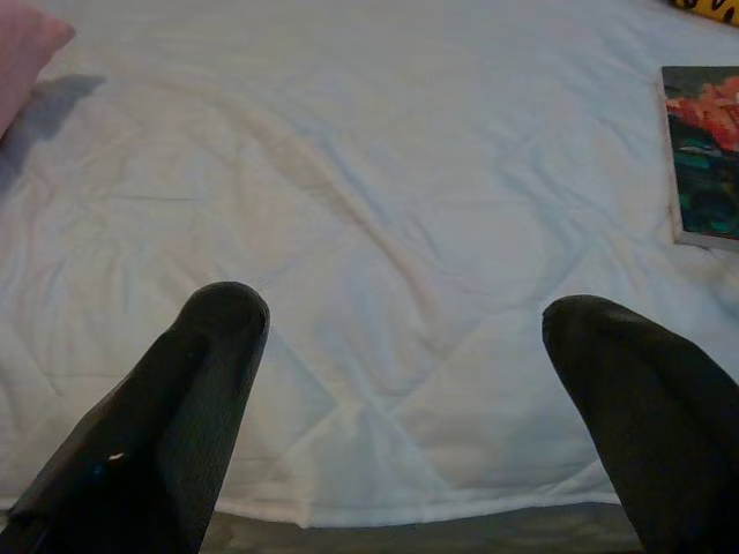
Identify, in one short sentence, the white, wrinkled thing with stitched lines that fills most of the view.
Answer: It is a white quilted blanket or bedspread.
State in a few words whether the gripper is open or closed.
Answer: Open
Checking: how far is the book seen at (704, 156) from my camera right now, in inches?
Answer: about 13.6 in
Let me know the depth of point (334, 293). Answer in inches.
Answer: about 12.3 in
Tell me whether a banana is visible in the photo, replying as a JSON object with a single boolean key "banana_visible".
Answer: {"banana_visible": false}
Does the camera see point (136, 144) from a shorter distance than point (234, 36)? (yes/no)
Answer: yes
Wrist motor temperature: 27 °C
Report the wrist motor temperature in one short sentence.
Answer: The wrist motor temperature is 27 °C.
